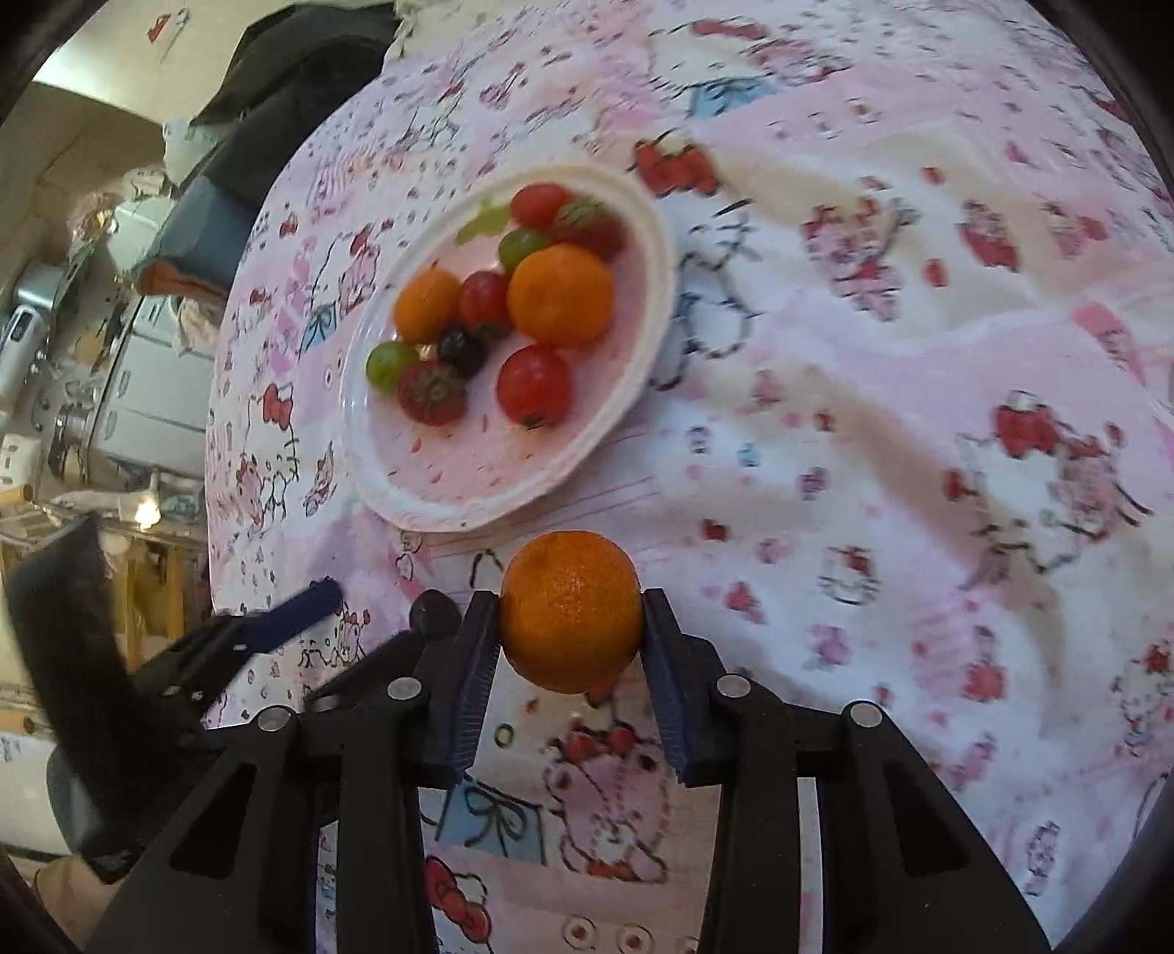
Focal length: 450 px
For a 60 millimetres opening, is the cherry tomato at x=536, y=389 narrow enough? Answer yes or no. yes
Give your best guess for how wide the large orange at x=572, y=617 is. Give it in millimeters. roughly 36 millimetres
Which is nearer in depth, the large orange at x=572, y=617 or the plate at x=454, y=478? the large orange
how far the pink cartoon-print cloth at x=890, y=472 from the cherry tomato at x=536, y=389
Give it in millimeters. roughly 128 millimetres
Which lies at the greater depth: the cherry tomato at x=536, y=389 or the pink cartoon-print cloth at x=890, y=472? the cherry tomato
